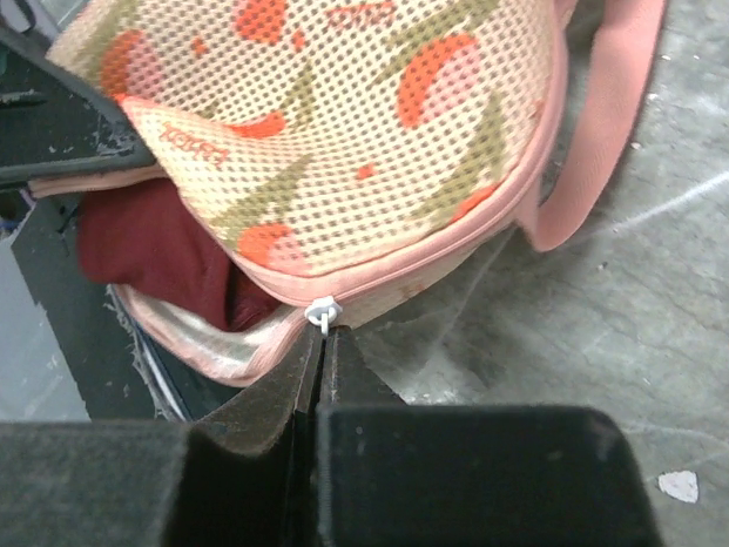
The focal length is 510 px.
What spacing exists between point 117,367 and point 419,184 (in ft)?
0.696

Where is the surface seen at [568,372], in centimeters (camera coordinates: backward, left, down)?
(-17.1, -6.8, 3.3)

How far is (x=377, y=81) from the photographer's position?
0.153 meters

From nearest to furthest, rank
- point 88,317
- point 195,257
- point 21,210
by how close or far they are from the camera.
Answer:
point 195,257, point 88,317, point 21,210

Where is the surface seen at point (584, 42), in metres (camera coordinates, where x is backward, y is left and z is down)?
(-0.193, -0.082, -0.087)

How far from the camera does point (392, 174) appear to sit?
0.143 metres

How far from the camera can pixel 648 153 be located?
17.4cm

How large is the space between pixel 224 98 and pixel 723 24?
16.9cm

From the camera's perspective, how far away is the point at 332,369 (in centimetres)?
10.4

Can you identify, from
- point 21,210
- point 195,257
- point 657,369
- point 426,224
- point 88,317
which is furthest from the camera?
point 21,210

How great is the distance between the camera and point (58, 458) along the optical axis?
3.1 cm

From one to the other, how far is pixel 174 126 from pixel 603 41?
0.153 metres

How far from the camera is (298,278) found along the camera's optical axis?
0.449ft

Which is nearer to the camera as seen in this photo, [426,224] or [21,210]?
[426,224]

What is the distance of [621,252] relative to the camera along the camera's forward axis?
0.562 ft

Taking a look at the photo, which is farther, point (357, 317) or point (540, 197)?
point (540, 197)

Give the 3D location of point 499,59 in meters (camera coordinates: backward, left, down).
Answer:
(-0.140, -0.037, -0.059)

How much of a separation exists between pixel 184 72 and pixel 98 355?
18.2 centimetres

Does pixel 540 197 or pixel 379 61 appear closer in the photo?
pixel 379 61

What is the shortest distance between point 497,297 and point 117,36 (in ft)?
0.535

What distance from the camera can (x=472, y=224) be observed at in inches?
5.20

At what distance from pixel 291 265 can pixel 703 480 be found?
133 mm

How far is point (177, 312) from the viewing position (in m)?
0.198
